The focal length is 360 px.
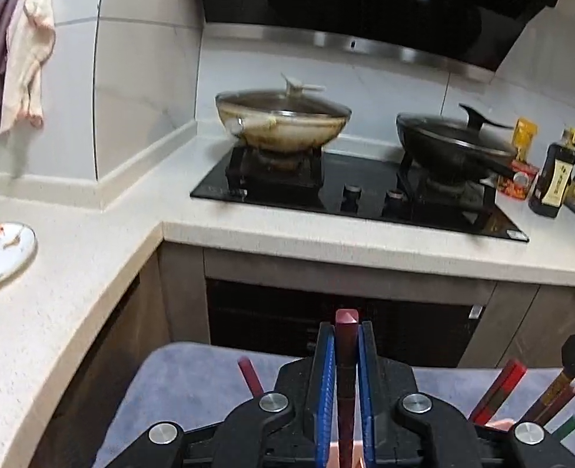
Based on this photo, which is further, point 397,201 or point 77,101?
point 397,201

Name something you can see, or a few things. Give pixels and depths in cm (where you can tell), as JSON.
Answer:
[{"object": "dark red chopstick", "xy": [345, 421]}, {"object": "blue-grey table cloth", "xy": [150, 392], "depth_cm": 39.8}, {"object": "L-shaped white counter", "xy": [404, 250], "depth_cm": 62.3}]

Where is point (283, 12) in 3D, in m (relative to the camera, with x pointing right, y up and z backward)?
(-0.032, 0.612, -0.873)

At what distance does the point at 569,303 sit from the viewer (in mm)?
660

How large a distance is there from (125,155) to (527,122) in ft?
3.928

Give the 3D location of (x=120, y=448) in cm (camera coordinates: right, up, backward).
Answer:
(-19.5, -23.2, -32.1)

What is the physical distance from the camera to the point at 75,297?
427 millimetres

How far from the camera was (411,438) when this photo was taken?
0.222 feet

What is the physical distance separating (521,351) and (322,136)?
72.0 centimetres

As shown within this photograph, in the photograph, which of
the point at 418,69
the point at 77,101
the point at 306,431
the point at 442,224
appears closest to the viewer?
the point at 306,431

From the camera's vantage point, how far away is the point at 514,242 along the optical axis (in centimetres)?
69.6

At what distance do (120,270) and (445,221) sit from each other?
0.645m

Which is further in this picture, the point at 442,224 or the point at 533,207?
the point at 533,207

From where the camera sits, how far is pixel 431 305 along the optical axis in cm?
69.0

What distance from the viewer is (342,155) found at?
3.547 feet

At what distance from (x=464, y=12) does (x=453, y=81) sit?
0.267 m

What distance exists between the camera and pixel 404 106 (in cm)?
105.0

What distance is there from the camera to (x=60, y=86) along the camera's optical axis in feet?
1.770
